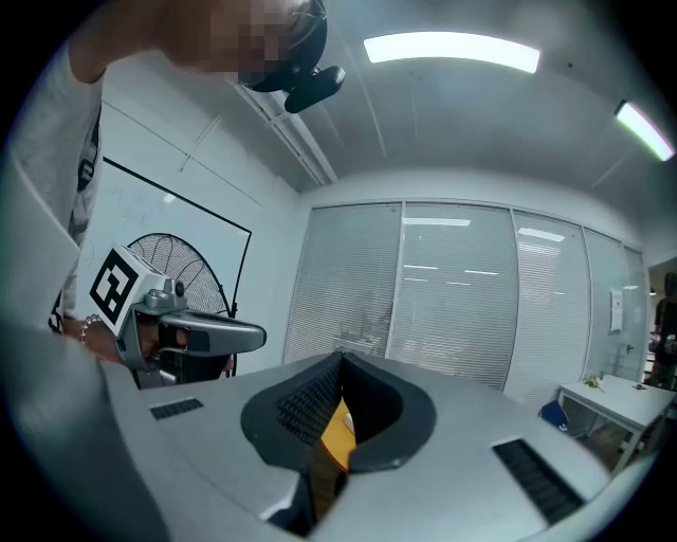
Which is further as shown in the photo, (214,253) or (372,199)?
(372,199)

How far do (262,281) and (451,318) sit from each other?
6.492ft

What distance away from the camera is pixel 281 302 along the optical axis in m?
1.871

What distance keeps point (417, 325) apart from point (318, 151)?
2121 millimetres

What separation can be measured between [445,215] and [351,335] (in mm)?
1535

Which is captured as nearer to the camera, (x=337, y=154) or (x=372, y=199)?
(x=372, y=199)

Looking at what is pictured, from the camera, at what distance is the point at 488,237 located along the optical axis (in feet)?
3.941

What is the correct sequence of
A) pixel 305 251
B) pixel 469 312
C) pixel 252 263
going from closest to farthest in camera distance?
pixel 469 312
pixel 252 263
pixel 305 251

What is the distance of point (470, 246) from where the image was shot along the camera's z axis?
49.81 inches

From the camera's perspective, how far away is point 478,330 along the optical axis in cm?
112.1

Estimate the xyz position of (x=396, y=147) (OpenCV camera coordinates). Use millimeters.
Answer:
(717, -1595, 1695)

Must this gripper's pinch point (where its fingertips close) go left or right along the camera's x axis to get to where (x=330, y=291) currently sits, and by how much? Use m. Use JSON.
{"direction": "left", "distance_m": 0.100}

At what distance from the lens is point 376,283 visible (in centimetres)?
153.9

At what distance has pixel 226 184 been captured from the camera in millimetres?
1279

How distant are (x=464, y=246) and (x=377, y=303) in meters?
1.016

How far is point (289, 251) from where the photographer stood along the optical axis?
78.33 inches

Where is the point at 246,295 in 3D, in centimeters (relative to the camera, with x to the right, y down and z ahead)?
(-99.2, 26.1, 154.3)

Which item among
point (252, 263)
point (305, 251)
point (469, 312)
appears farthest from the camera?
point (305, 251)

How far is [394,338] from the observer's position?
139.3 cm

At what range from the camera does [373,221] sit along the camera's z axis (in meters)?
1.662

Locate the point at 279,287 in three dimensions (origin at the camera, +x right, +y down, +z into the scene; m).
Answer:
(-0.764, 0.203, 1.928)

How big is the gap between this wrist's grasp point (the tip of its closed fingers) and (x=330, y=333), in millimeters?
1618

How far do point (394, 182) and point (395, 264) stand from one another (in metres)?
0.960

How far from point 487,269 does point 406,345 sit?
1041 millimetres

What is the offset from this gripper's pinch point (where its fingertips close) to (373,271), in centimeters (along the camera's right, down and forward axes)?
(34.0, -5.1, 146.3)

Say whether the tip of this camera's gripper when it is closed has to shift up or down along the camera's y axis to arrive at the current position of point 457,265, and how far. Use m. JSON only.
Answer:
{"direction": "up", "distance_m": 0.110}

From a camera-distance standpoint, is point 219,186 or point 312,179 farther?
point 312,179
